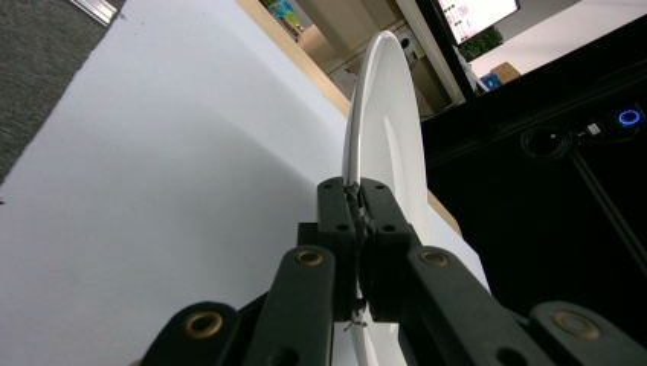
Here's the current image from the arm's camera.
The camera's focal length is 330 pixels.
Query: Which one is closer up, the point at column 57, row 48 or the point at column 205, row 244? Reply in plain English.
Result: Going with the point at column 205, row 244.
Query: Estimate the camera's range to the point at column 424, row 41. Answer in inches. Reply in plain English.
Result: The point at column 424, row 41 sits about 49.4 inches away.
Query: What is the depth separation between the point at column 365, row 298 and the point at column 479, row 51, the farther of the two? Answer in inches. Reply in plain English.
Result: Looks like 82.0 inches.
